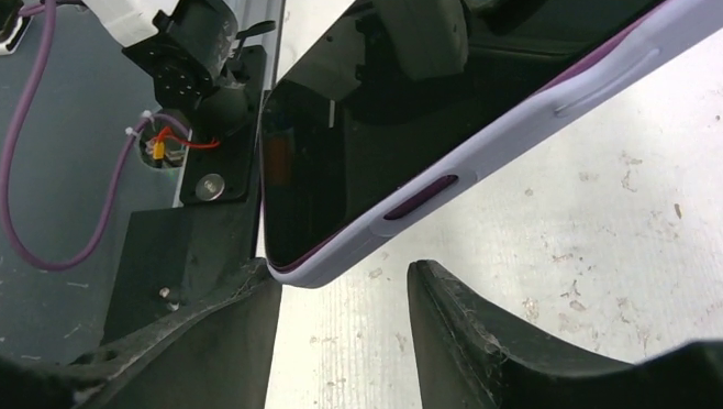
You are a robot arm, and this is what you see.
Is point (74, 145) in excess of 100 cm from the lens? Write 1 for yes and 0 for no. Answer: 0
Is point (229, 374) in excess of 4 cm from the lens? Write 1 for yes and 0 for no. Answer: 1
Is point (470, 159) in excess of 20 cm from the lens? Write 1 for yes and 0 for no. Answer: 0
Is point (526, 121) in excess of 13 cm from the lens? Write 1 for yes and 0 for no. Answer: 0
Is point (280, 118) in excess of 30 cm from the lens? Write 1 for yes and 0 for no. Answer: 0
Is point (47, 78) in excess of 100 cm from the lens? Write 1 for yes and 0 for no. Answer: 0
